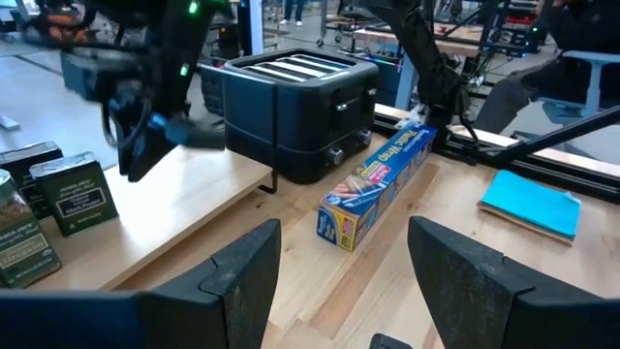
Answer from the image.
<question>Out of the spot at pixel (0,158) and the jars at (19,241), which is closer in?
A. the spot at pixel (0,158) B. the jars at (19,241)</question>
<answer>B</answer>
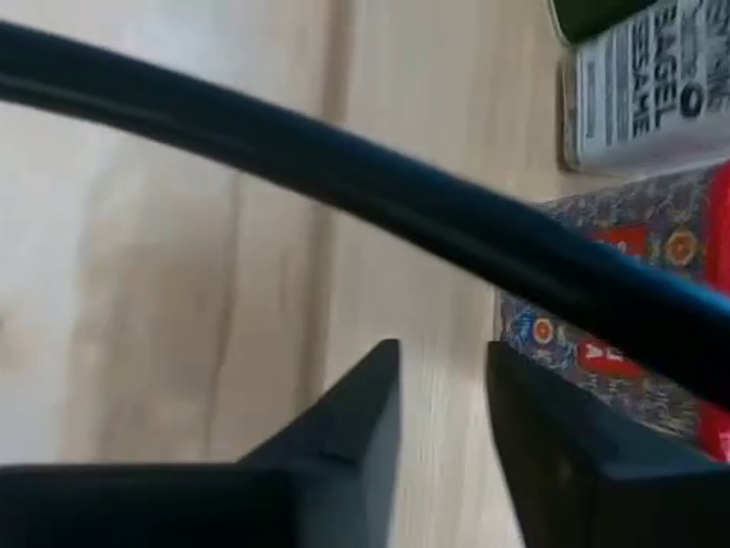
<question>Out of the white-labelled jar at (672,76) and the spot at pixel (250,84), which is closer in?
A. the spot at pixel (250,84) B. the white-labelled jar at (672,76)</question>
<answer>B</answer>
